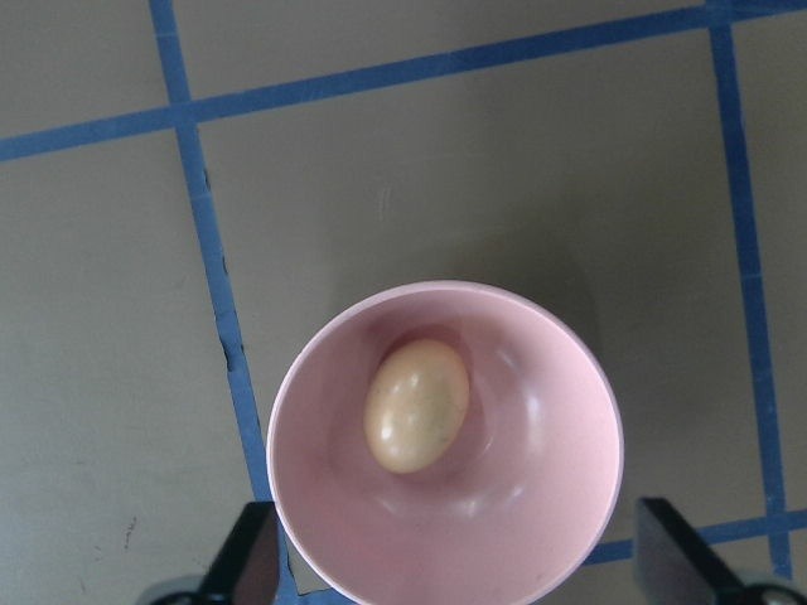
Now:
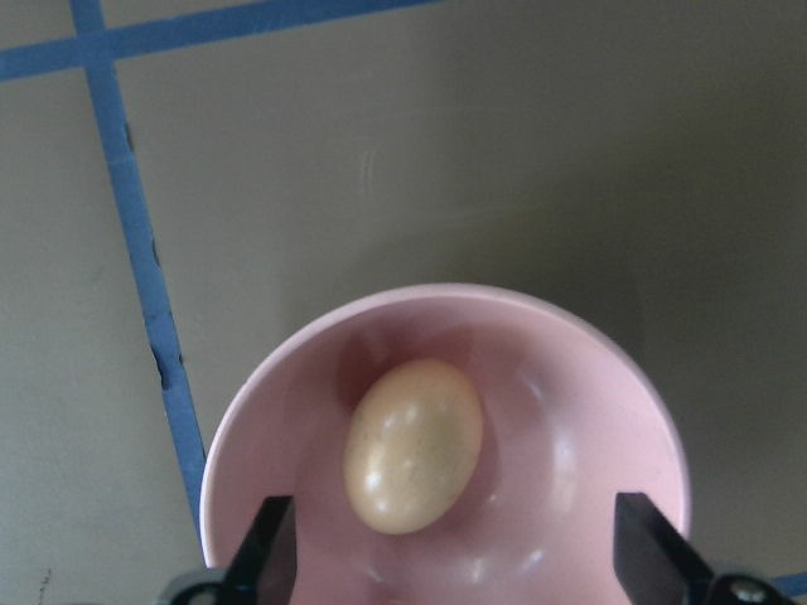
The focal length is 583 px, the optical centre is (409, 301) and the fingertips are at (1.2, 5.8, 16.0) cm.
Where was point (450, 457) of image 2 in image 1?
[443, 413]
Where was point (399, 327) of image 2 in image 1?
[406, 315]
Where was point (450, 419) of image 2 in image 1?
[444, 384]
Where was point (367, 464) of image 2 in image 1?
[381, 421]
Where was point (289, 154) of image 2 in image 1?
[326, 191]
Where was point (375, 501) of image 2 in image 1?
[387, 448]
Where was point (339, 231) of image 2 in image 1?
[363, 247]
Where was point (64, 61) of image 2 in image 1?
[160, 123]
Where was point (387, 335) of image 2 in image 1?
[398, 322]
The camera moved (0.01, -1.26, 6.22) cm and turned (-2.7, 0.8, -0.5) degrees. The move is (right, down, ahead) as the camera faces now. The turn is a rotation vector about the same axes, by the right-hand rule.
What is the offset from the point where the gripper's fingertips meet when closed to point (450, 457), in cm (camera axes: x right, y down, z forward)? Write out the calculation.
Match in image 1: (443, 413)
Lens distortion: small
Without the rotation = (443, 413) rotated by (2.7, -0.8, 0.5) degrees = (434, 385)
Shift in y = 385 − 457 = -72 px
Pixels from centre = 385 − 301 = 84 px
Depth = (focal length × move down − pixels from centre × move ahead) / shift = (583 × (-1.26) − 84 × 6.22) / (-72) = (-734.58 − 522.48) / (-72) = -1257.06 / (-72) = 17.5 cm
Right of the camera = (x − centre x) × depth / focal length = (450 − 409) × 17.5 / 583 = 1.2 cm
Down from the camera = (y − centre y) × depth / focal length = (457 − 301) × 17.5 / 583 = 4.7 cm
From the fingertips = (right, down, depth) − fingertips = (1.2, 4.7, 17.5) − (1.2, 5.8, 16.0) = (0.0, -1.1, 1.5) cm
Would closing now pinch that exact spot? no
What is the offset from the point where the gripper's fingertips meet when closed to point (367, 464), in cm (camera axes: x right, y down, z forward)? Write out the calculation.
Match in image 1: (381, 421)
Lens distortion: small
Without the rotation = (381, 421) rotated by (2.7, -0.8, 0.5) degrees = (372, 392)
Shift in y = 392 − 464 = -72 px
Pixels from centre = 392 − 301 = 91 px
Depth = (focal length × move down − pixels from centre × move ahead) / shift = (583 × (-1.26) − 91 × 6.22) / (-72) = (-734.58 − 566.02) / (-72) = -1300.6 / (-72) = 18.1 cm
Right of the camera = (x − centre x) × depth / focal length = (367 − 409) × 18.1 / 583 = -1.3 cm
Down from the camera = (y − centre y) × depth / focal length = (464 − 301) × 18.1 / 583 = 5.1 cm
From the fingertips = (right, down, depth) − fingertips = (-1.3, 5.1, 18.1) − (1.2, 5.8, 16.0) = (-2.5, -0.7, 2.1) cm
Would closing now pinch that exact spot? no
